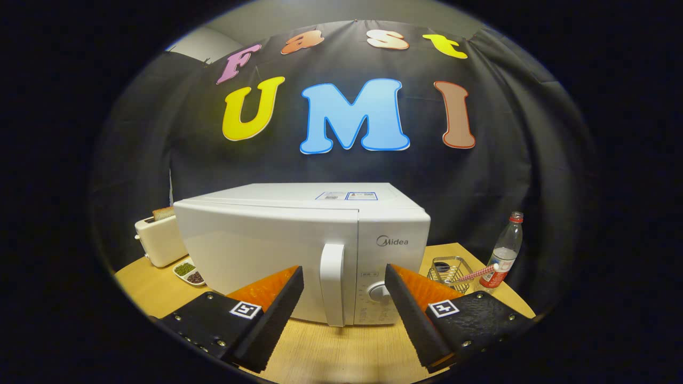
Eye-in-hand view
<question>Looking at this photo, what's the depth of the microwave at (299,240)?</question>
<answer>16.0 centimetres.</answer>
<question>Depth order question: does the spot at (336,224) come after the spot at (312,131) going away from the camera?</question>
<answer>No.</answer>
<question>From where this photo was taken, how far away is the control dial at (380,291)?</question>
<answer>16.3 centimetres.</answer>
